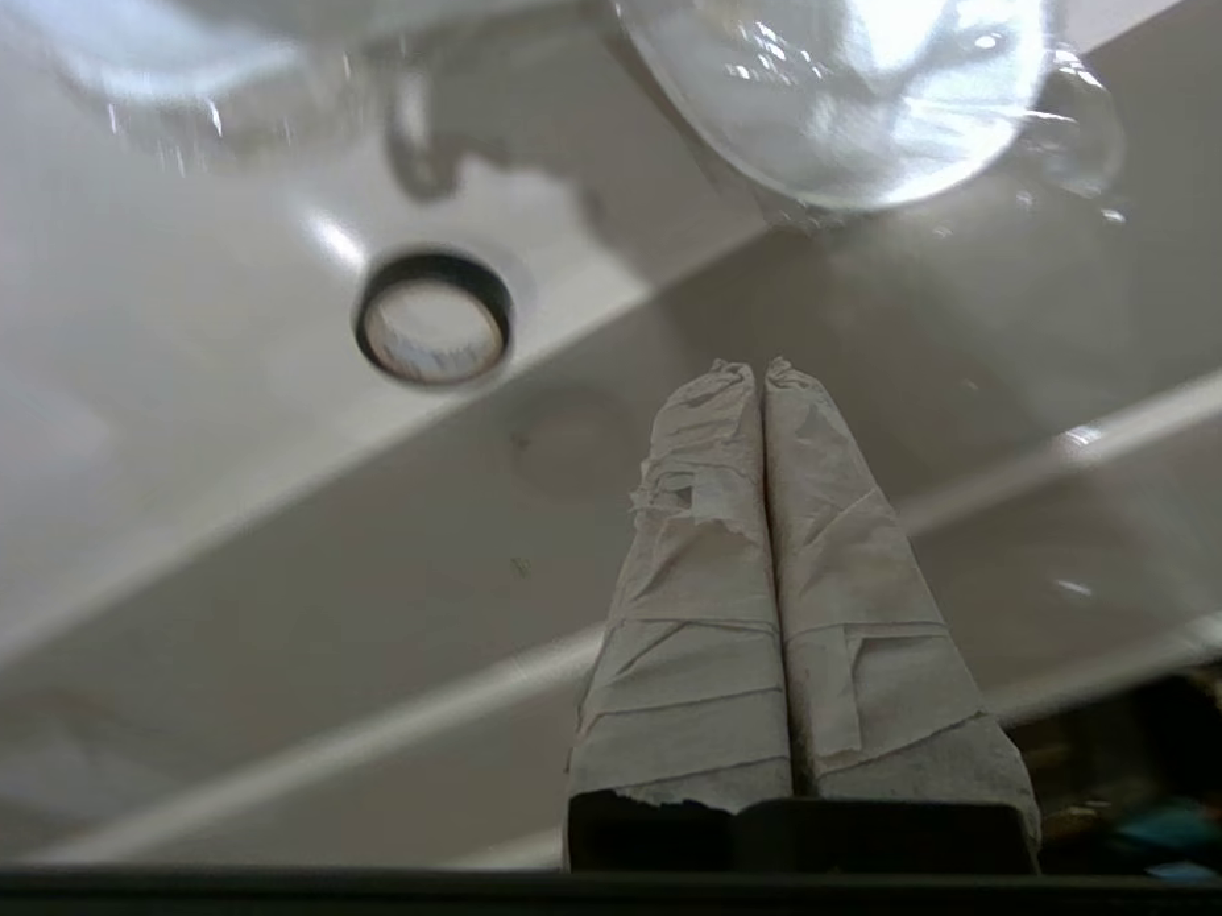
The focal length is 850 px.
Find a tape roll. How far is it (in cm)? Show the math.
Position in the image: (434, 320)
Opposite edges: (355, 320), (510, 320)
Span in pixels = 510 - 355 = 155 px
Actual span ≈ 6.0 cm
Distance from the camera = focal length × actual span / span in pixels = 850 × 6.0 / 155 = 32.9 cm
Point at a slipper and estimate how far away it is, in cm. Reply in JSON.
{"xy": [852, 73], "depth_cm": 23.8}
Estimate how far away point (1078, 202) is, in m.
0.29
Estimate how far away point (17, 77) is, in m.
0.24
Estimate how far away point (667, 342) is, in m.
0.34
